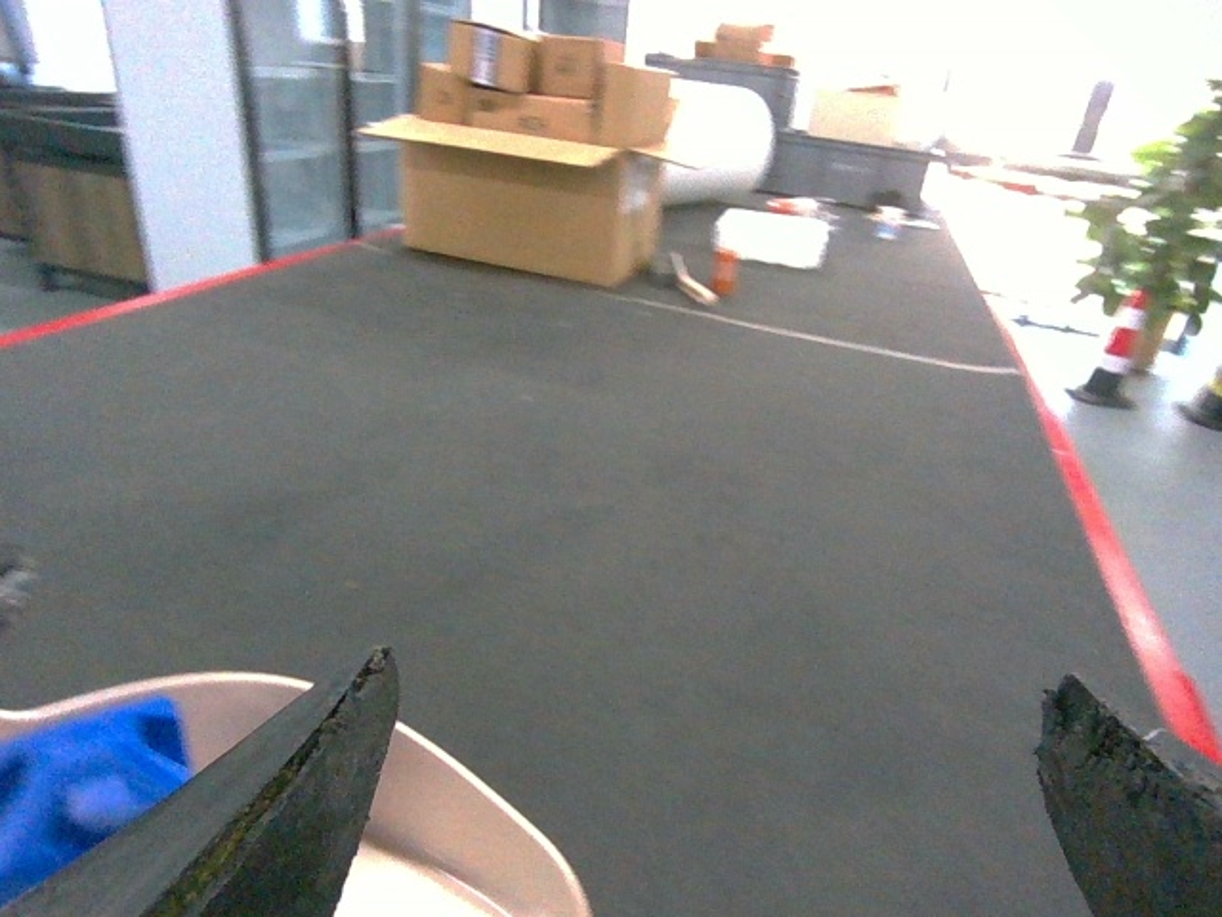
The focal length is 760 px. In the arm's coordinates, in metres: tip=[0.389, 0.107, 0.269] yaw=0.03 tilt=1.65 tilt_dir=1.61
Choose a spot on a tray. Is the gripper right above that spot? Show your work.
Tray: pixel (461, 841)
Spot straight below the gripper: below the picture
Gap right in the picture ≈ -0.051 m
Gap up in the picture ≈ 0.093 m
Picture right, in the arm's axes = (cos(yaw), sin(yaw)) = (cos(0.03), sin(0.03)) = (1.000, 0.030)
Picture up, in the arm's axes = (-sin(yaw), cos(yaw)) = (-0.030, 1.000)
Move = gap right × picture right + gap up × picture up = -0.051 × (1.000, 0.030) + 0.093 × (-0.030, 1.000) = (-0.054, 0.091) m
New position = tip + move = (0.389, 0.107) + (-0.054, 0.091) = (0.335, 0.198) m
Length of the move = √((-0.054)² + 0.091²) = 0.106 m
Lined up (within 0.02 m)? 0.106 ≥ 0.02, so no
